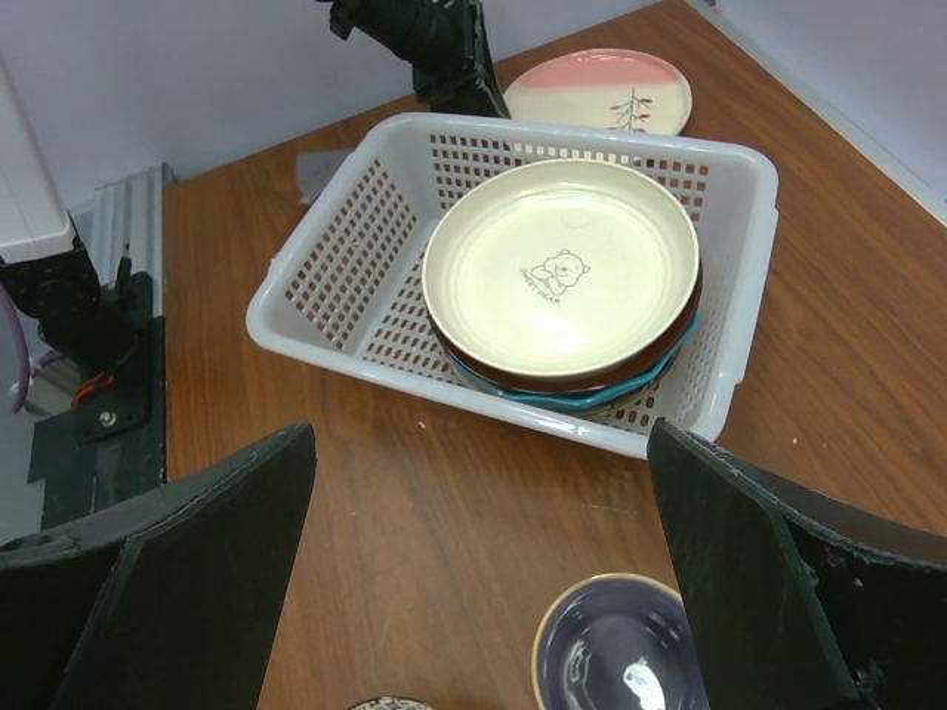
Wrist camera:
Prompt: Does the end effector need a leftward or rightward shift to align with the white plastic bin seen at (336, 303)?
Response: left

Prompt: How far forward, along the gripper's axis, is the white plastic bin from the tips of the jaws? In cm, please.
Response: 28.2cm

